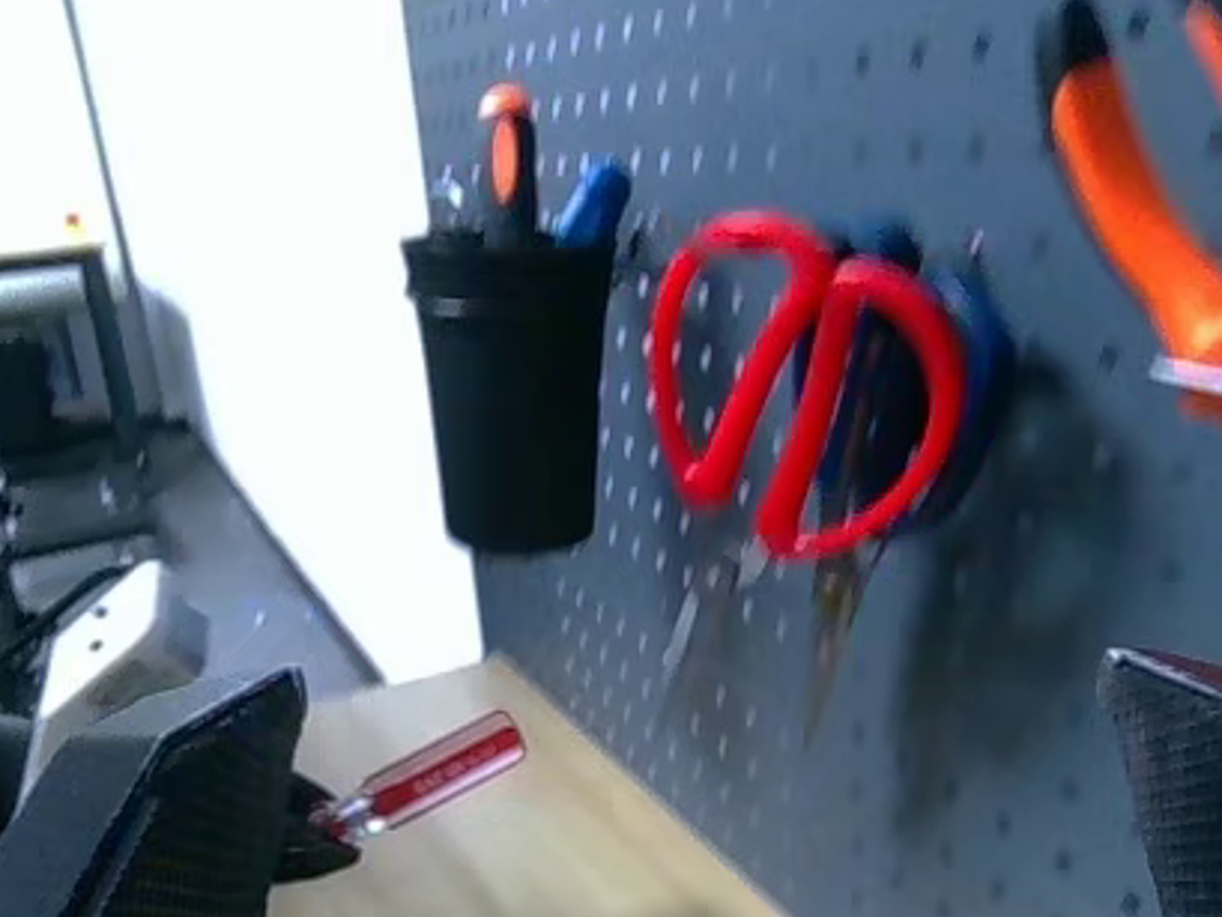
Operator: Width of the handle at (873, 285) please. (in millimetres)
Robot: I'd estimate 42 mm.
